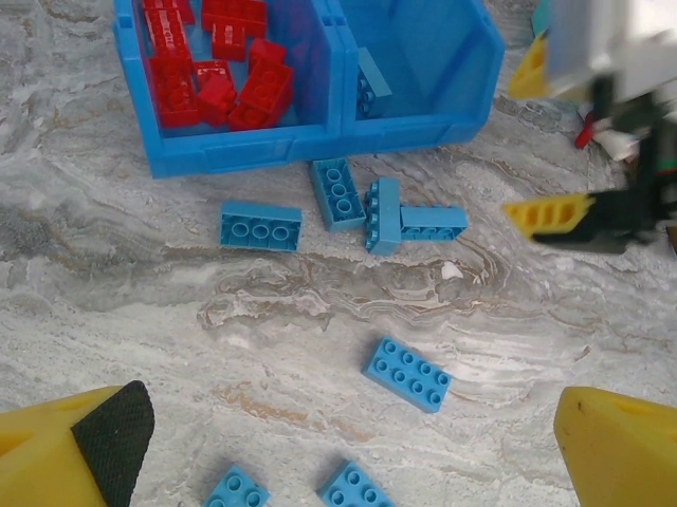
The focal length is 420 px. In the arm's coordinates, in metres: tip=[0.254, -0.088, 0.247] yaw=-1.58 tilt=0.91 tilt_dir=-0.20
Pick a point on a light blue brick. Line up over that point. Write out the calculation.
Light blue brick: at (384, 231)
Where the gripper would land: (272, 437)
Gap right in the image ~ 0.080 m
Gap up in the image ~ 0.160 m
Image right, in the arm's axes = (cos(yaw), sin(yaw)) = (cos(-1.58), sin(-1.58)) = (-0.009, -1.000)
Image up, in the arm's axes = (-sin(yaw), cos(yaw)) = (1.000, -0.009)
Move = gap right * image right + gap up * image up = 0.080 * (-0.009, -1.000) + 0.160 * (1.000, -0.009) = (0.159, -0.081) m
Goal = tip + move = (0.254, -0.088) + (0.159, -0.081) = (0.413, -0.169) m
Distance to move = sqrt(0.159**2 + (-0.081)**2) = 0.178 m
Lined up before moving (within 0.02 m)? 0.178 >= 0.02, so no
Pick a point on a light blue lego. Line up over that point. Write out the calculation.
Light blue lego: at (340, 201)
Where the gripper would land: (272, 437)
Gap right in the image ~ 0.042 m
Gap up in the image ~ 0.188 m
Image right, in the arm's axes = (cos(yaw), sin(yaw)) = (cos(-1.58), sin(-1.58)) = (-0.009, -1.000)
Image up, in the arm's axes = (-sin(yaw), cos(yaw)) = (1.000, -0.009)
Move = gap right * image right + gap up * image up = 0.042 * (-0.009, -1.000) + 0.188 * (1.000, -0.009) = (0.188, -0.044) m
Goal = tip + move = (0.254, -0.088) + (0.188, -0.044) = (0.442, -0.132) m
Distance to move = sqrt(0.188**2 + (-0.044)**2) = 0.193 m
Lined up before moving (within 0.02 m)? 0.193 >= 0.02, so no
